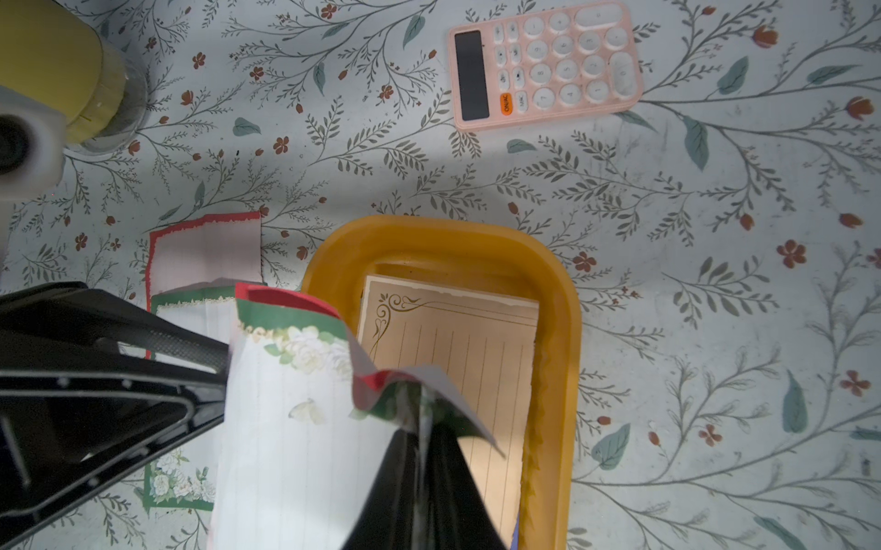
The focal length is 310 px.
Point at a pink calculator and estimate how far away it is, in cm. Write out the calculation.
Pixel: (543, 61)
Edges: (451, 79), (636, 52)
Apparent span = √((636 - 451)² + (79 - 52)²) = 187 px
Actual span ≈ 14.3 cm
Distance from the camera = focal length × actual span / apparent span = 310 × 14.3 / 187 = 23.7 cm
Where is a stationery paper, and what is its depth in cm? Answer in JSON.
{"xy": [285, 404], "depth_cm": 11.2}
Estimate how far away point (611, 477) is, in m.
0.21
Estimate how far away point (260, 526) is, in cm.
11.0
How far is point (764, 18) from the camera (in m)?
0.23
